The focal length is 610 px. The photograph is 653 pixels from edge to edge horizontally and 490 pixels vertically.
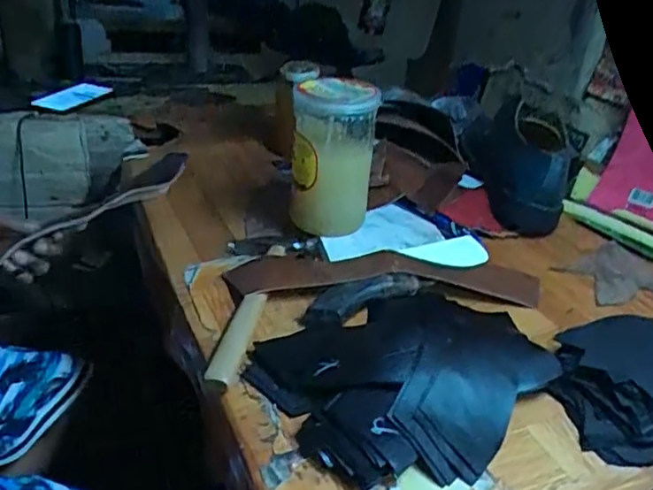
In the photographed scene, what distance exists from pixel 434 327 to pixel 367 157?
244 mm

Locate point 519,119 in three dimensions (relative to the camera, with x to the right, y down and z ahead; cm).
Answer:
(27.0, -17.5, 85.8)

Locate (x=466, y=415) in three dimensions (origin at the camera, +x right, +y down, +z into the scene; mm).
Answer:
(113, 137, 494)

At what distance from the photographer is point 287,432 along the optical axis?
48.4 centimetres

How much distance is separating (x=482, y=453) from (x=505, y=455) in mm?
19

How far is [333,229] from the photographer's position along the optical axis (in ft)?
2.45

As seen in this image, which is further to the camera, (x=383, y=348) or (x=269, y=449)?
(x=383, y=348)

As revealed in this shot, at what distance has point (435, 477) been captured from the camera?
0.45 meters

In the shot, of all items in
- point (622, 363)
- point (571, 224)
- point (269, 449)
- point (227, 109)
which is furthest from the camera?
point (227, 109)

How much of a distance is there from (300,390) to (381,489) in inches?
4.31

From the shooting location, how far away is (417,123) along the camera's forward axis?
101.7 cm

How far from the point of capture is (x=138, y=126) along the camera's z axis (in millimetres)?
1136

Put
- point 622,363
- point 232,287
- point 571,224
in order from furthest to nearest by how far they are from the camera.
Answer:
point 571,224 > point 232,287 > point 622,363

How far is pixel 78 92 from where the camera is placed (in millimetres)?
1272

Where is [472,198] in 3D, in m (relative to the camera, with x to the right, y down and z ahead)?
(0.217, -0.069, 0.916)

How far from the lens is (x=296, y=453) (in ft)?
1.53

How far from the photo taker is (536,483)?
0.46m

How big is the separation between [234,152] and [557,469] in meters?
0.68

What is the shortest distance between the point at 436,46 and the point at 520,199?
70.9 centimetres

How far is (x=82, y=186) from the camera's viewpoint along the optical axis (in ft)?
3.84

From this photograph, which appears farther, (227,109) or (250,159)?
(227,109)

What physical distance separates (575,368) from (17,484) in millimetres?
609

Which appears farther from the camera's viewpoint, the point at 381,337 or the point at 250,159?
the point at 250,159
